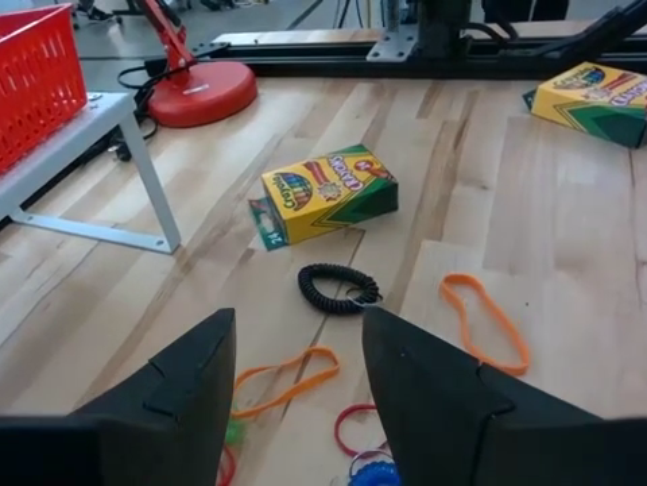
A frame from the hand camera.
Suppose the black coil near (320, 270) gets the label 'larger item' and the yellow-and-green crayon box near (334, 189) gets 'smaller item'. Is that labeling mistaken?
yes
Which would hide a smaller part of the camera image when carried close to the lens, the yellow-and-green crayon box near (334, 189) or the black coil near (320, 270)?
the black coil
